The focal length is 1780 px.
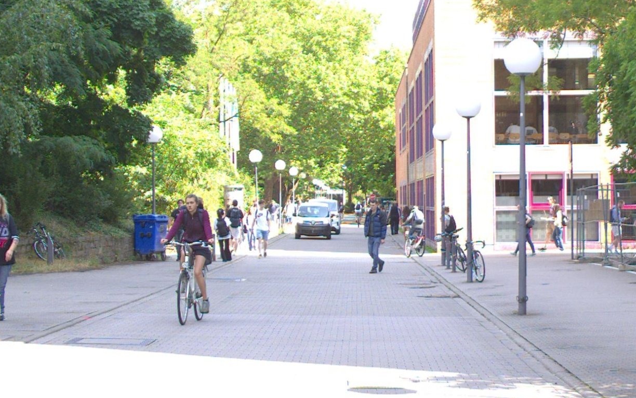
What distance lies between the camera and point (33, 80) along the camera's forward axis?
121 ft

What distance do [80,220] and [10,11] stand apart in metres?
8.72

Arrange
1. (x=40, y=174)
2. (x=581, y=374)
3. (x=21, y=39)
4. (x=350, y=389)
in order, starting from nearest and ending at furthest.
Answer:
(x=350, y=389)
(x=581, y=374)
(x=21, y=39)
(x=40, y=174)

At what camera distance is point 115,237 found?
1939 inches

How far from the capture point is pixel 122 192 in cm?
5126

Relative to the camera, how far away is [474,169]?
6229 centimetres

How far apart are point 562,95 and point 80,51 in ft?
93.4

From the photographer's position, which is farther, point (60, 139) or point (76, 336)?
point (60, 139)

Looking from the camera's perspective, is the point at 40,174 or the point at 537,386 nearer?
the point at 537,386

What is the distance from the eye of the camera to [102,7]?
4373 centimetres

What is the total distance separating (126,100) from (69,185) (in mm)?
6606

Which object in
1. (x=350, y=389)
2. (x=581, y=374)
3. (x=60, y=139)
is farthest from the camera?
(x=60, y=139)

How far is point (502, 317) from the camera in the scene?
26063 millimetres

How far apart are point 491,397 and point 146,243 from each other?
123 feet

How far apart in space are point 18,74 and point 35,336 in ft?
49.9

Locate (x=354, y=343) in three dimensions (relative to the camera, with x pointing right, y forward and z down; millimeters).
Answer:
(422, 20948, 1684)

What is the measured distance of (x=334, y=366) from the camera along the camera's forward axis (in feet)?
58.6

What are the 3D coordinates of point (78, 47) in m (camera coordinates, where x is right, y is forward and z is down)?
(-4.97, 37.20, -3.12)

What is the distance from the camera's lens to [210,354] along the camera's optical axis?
19217 mm

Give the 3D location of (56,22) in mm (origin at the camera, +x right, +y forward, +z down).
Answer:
(-5366, 36799, -3590)

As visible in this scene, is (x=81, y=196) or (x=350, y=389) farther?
(x=81, y=196)

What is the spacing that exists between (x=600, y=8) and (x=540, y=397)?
33531 mm

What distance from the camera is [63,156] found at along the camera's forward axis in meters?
44.5
